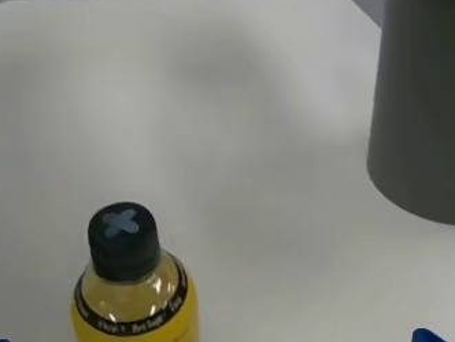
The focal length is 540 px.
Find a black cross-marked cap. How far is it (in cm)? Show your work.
Pixel: (121, 239)
Edge pixels: (117, 203), (130, 280)
Size in pixels = √((130 - 117)² + (280 - 203)²) = 78 px
True size ≈ 3.5 cm
Distance from the camera = focal length × true size / size in pixels = 540 × 3.5 / 78 = 24.2 cm
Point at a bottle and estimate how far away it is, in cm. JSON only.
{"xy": [134, 319], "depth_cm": 24.4}
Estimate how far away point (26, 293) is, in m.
0.457
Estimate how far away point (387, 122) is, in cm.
50.6
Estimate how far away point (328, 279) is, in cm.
47.2
